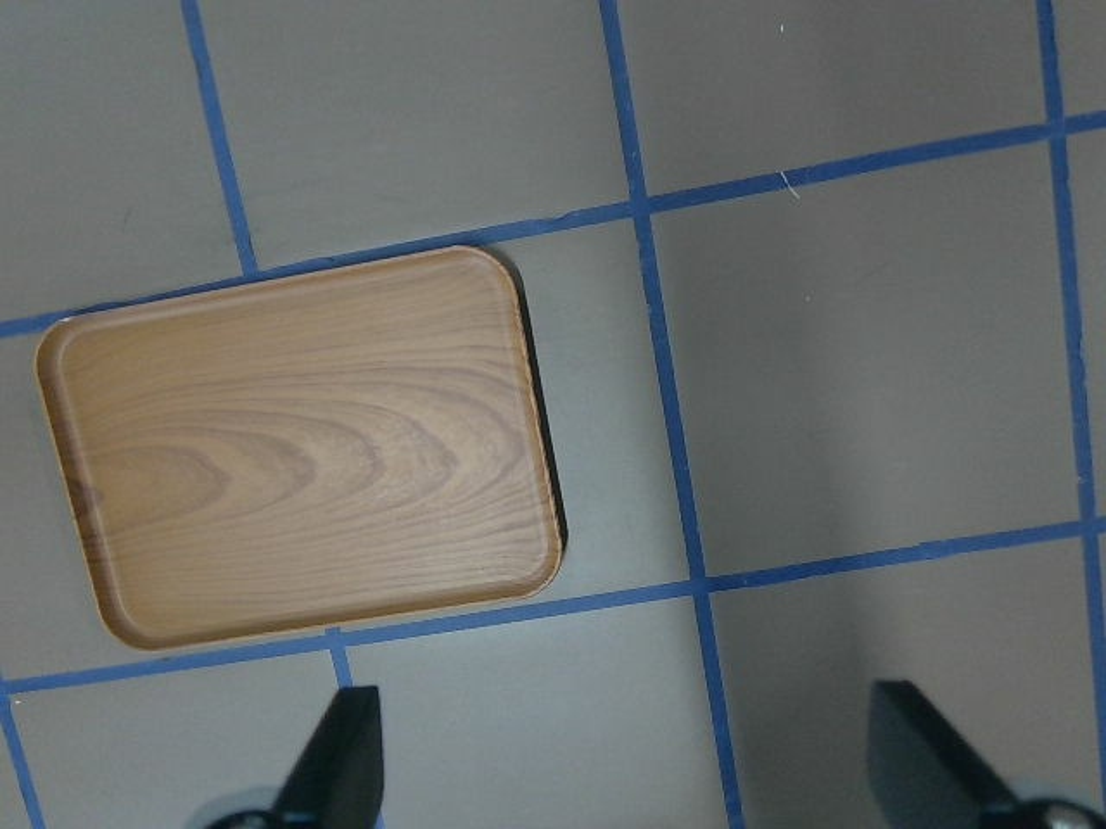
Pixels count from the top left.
the tray located at [301, 449] how wide
311 millimeters

How far is the tray located at [301, 449] from where the picture was taken?
507 millimeters

